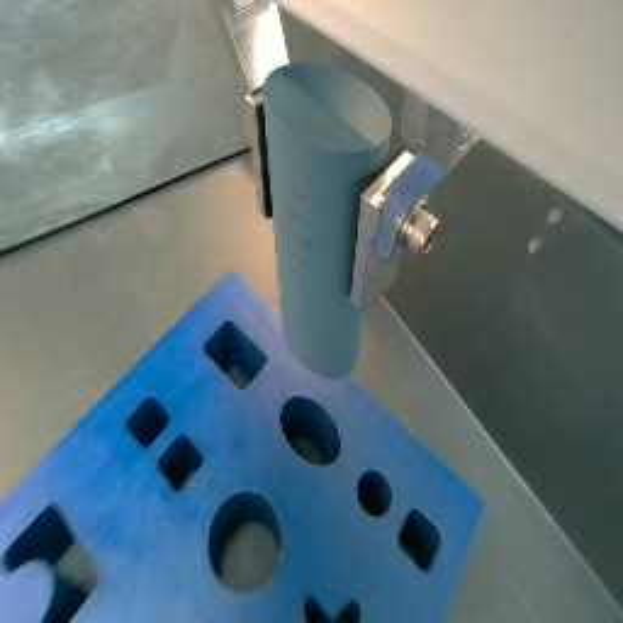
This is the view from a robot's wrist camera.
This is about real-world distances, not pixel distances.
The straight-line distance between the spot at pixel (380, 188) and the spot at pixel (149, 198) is 380 mm.
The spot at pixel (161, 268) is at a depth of 381 mm.
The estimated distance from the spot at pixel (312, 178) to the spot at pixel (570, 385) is 251 mm.
